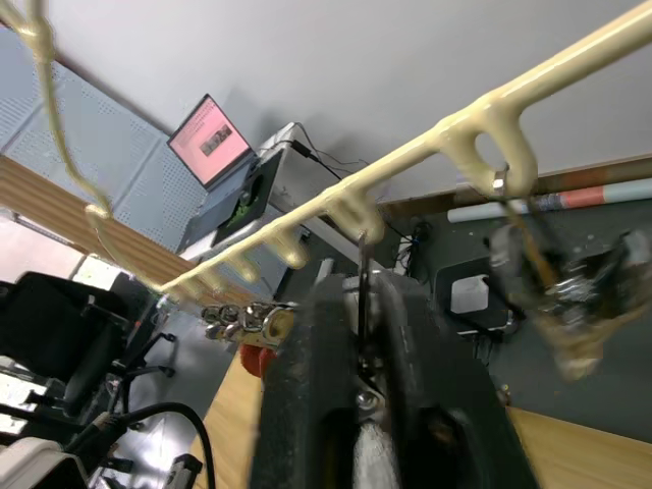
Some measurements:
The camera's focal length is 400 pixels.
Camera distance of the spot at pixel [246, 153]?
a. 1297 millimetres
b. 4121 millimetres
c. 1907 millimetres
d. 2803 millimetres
a. 1297 millimetres
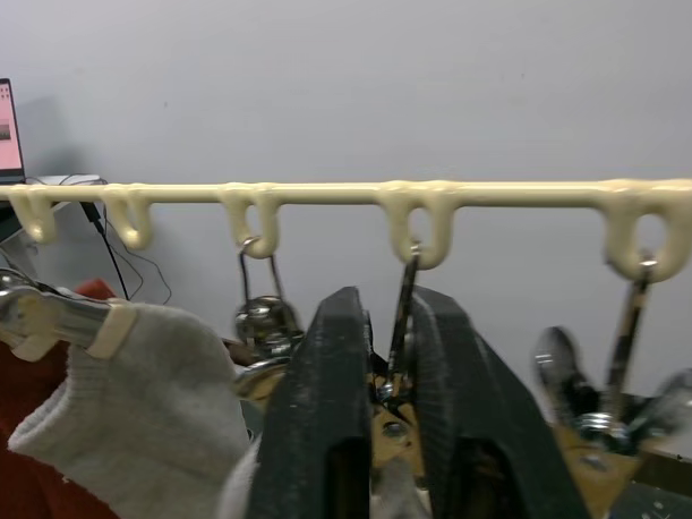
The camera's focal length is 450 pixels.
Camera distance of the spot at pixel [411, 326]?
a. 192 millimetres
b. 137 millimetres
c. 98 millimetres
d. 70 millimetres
c. 98 millimetres
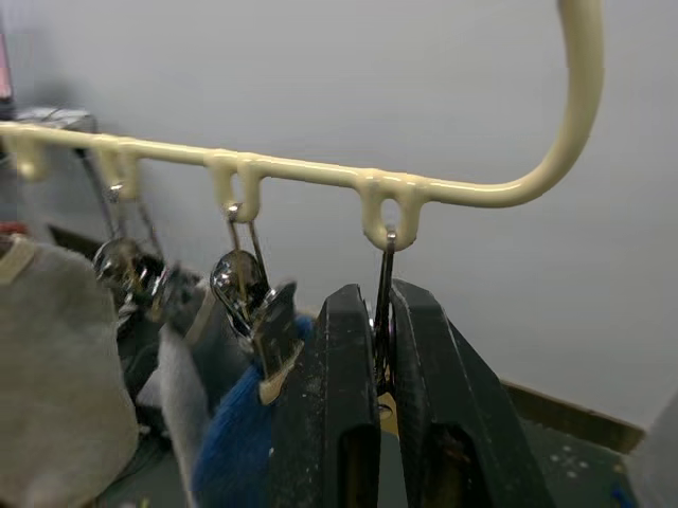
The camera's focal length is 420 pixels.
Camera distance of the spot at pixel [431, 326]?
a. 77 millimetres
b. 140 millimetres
a. 77 millimetres
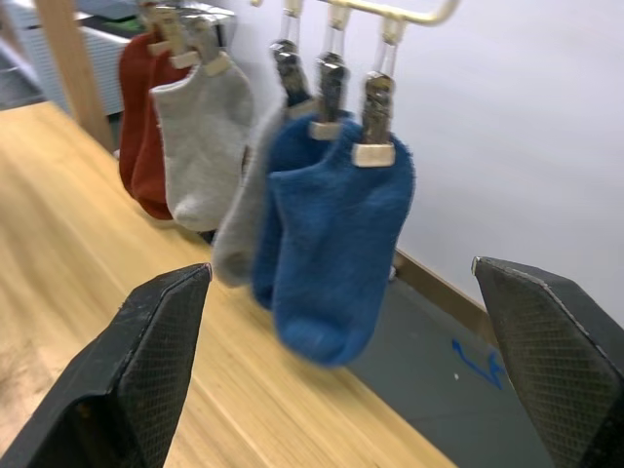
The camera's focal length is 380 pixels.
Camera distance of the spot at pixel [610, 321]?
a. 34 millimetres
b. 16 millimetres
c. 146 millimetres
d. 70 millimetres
d. 70 millimetres
